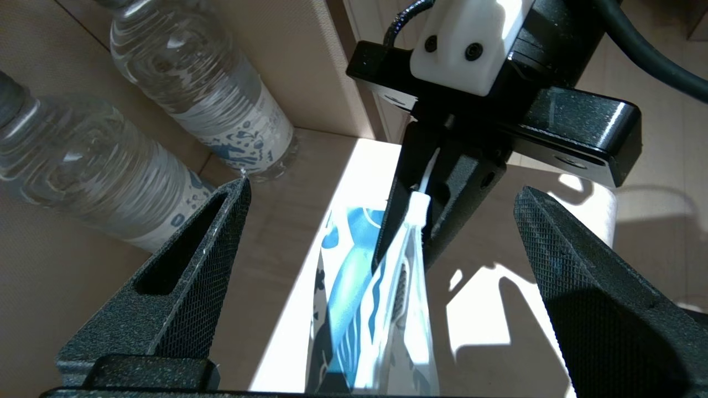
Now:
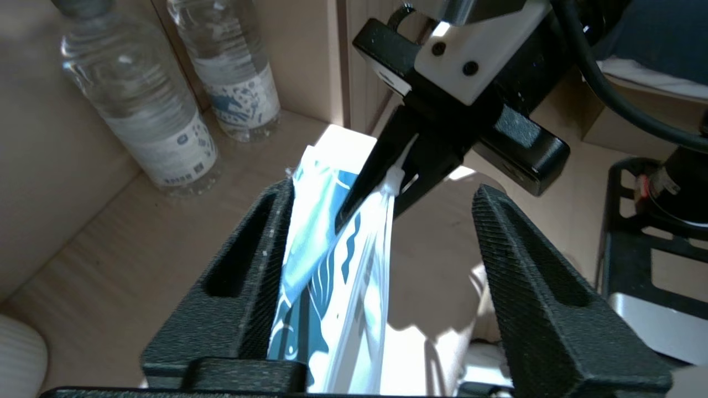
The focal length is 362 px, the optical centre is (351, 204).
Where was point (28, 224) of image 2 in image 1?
[52, 337]
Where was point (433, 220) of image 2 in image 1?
[512, 261]
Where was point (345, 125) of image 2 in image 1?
[376, 136]
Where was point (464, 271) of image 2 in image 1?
hidden
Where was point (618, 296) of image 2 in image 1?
out of view
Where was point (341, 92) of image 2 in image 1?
[362, 102]
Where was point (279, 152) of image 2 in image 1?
[303, 189]
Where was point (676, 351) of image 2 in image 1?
out of view
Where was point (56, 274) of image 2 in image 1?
hidden
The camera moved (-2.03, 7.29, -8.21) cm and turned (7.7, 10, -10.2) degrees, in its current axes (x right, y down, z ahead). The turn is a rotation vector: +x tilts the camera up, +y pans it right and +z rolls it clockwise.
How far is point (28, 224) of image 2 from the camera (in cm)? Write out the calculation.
Same point in image 1: (52, 337)
Lens distortion: small
Corrected for the turn = (52, 337) rotated by (-7.7, -10, 10.2) degrees = (-128, 351)
Shift in x = -128 - 28 = -156 px
Pixels from centre = -128 - 351 = -479 px
Depth = (focal length * move right - pixels from centre * move ahead) / shift = (362 * (-2.03) - (-479) * (-8.21)) / (-156) = (-734.86 - 3932.59) / (-156) = -4667.45 / (-156) = 29.9 cm
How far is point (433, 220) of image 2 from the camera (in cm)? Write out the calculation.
Same point in image 1: (512, 261)
Lens distortion: small
Corrected for the turn = (512, 261) rotated by (-7.7, -10, 10.2) degrees = (429, 329)
Shift in y = 329 - 220 = 109 px
Pixels from centre = 329 - 204 = 125 px
Depth = (focal length * move down - pixels from centre * move ahead) / shift = (362 * 7.29 - 125 * (-8.21)) / 109 = (2638.98 - (-1026.25)) / 109 = 3665.23 / 109 = 33.6 cm
